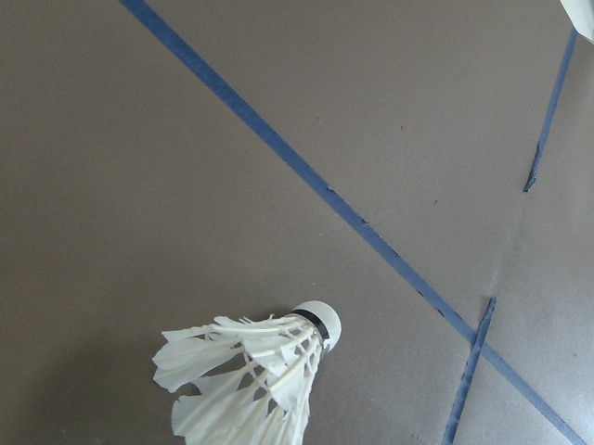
Q: i need the depth for the spot at (579, 371)
(Unit: inches) Roughly is fine.
A: 14 inches
Q: Work out how far the spot at (428, 330) is from the spot at (50, 66). (Unit: inches) Roughly is fine.
A: 9 inches
Q: How much more depth does the spot at (589, 407) have than the spot at (36, 302) (inches)? Roughly is fine.
A: 8 inches
Q: how far away is the spot at (13, 213) from the camera in this shot
(Unit: inches) Roughly is fine.
A: 6 inches
Q: The spot at (50, 66) or the spot at (437, 84): which one is nearer the camera?
A: the spot at (50, 66)
